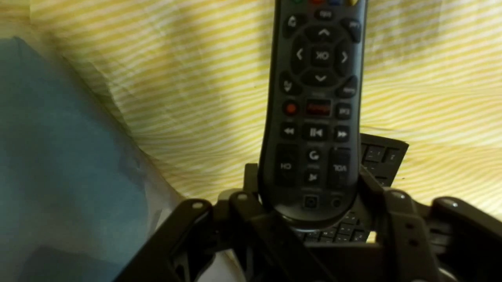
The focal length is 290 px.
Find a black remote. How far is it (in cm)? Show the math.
Position in the image: (309, 158)
Endpoints: (267, 111), (359, 115)
Span in pixels = sqrt((359 - 267)^2 + (115 - 111)^2) = 92 px
True span ≈ 4.3 cm
Depth = focal length * true span / span in pixels = 290 * 4.3 / 92 = 13.6 cm
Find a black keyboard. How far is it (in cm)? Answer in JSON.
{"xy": [384, 150], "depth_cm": 31.3}
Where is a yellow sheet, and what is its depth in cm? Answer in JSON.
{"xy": [168, 56], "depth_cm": 25.1}
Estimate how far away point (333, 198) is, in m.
0.14
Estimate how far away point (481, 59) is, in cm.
26.6
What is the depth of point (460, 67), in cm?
27.0
